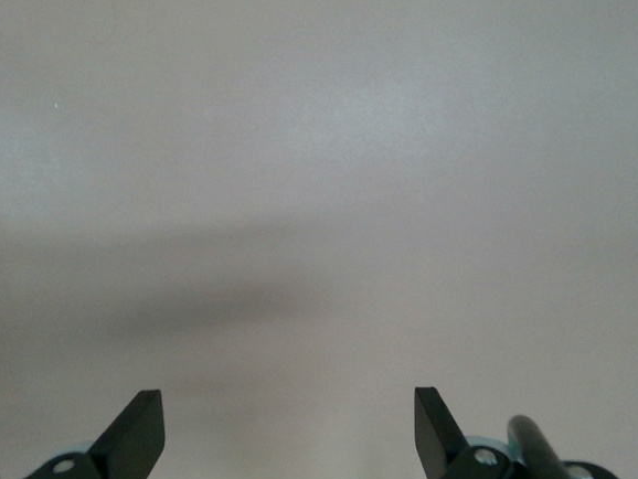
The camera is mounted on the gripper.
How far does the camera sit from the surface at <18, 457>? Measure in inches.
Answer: 24.1 inches
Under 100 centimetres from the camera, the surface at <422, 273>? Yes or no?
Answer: yes
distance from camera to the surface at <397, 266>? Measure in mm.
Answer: 579 millimetres
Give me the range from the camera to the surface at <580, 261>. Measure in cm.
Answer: 58.3 centimetres
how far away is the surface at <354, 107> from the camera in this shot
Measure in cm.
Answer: 54.3 centimetres
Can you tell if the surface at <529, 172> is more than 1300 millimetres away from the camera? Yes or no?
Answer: no
